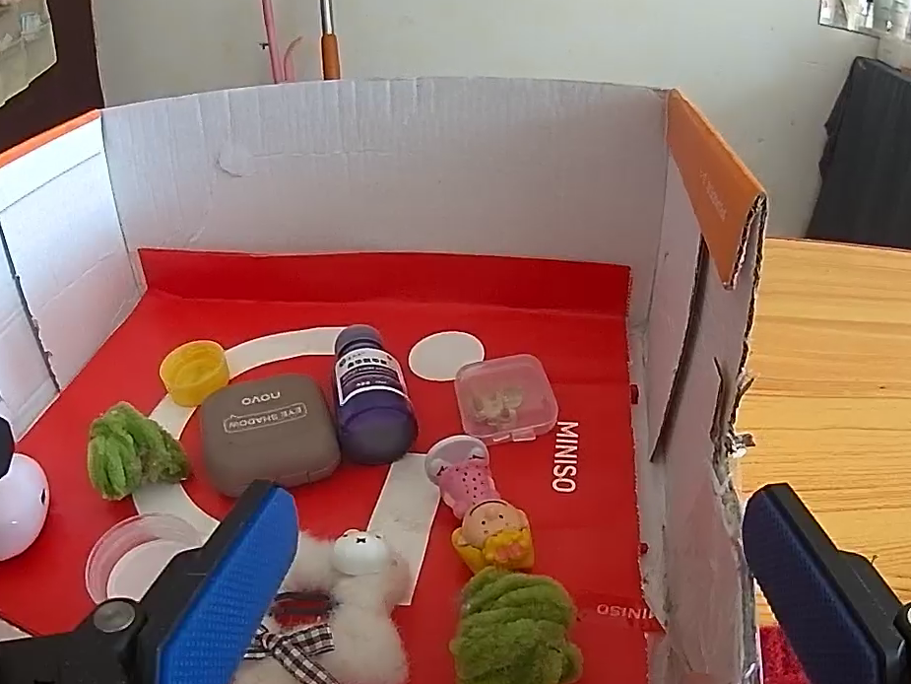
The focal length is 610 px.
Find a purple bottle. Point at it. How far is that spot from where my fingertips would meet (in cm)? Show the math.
Where the fingertips would meet: pixel (521, 490), depth ≈ 12.9 cm
Purple bottle: pixel (374, 394), depth ≈ 19.0 cm
Ahead = object depth − fingertip depth = 19.0 − 12.9 = 6.1 cm
Right of the fingertips ≈ -4.6 cm
Down from the fingertips ≈ -1.3 cm
Distance = √(ahead² + right² + down²) = √(6.1² + (-4.6)² + (-1.3)²) = 7.7 cm
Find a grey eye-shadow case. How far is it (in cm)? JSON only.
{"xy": [268, 434], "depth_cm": 17.6}
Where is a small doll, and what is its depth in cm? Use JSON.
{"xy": [494, 537], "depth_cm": 14.9}
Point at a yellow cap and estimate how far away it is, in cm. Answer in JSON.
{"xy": [197, 372], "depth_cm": 21.8}
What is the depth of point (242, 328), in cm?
24.8
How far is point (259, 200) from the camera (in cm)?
23.4
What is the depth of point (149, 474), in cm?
17.4
